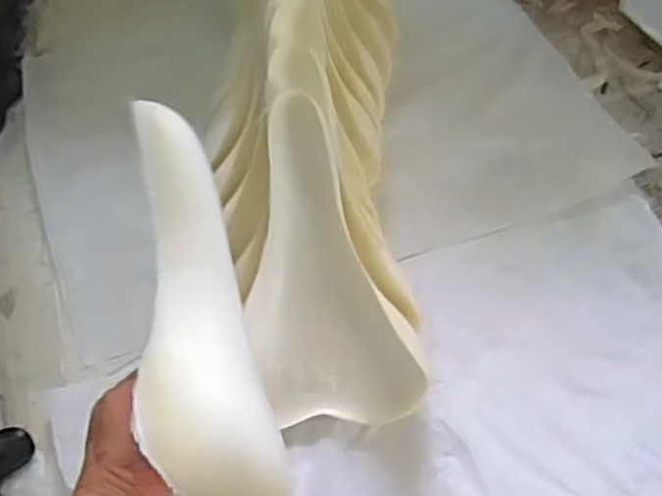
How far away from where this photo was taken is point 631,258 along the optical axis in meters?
0.70

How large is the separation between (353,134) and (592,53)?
1.208ft

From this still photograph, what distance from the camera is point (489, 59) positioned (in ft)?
2.71

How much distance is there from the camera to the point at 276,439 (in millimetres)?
405

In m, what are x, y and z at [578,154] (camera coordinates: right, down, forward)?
(0.251, -0.095, 0.748)

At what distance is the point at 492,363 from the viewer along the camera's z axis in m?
0.65

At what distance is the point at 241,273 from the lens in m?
0.57

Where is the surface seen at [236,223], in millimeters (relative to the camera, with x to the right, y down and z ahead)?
(-76, -19, 590)

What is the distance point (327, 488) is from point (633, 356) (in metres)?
0.30

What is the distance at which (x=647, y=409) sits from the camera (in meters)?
0.63

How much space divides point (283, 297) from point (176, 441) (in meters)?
0.21

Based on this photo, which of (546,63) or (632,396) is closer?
(632,396)

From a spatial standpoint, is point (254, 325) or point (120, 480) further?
point (254, 325)

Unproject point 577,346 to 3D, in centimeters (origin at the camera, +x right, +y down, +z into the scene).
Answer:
(22.1, 8.9, 66.2)

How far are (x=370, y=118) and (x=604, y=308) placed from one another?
277 millimetres

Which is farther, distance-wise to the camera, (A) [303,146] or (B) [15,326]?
(B) [15,326]

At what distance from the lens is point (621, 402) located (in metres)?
0.64

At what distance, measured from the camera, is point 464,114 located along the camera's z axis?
0.78 metres

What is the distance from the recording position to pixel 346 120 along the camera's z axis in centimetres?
64.1

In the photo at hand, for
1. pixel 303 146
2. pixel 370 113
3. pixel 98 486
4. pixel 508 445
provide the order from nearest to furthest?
pixel 98 486 < pixel 303 146 < pixel 508 445 < pixel 370 113

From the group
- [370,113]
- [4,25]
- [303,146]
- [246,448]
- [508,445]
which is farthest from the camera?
[4,25]

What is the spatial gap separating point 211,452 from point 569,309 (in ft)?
1.35

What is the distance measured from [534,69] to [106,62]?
0.49 metres
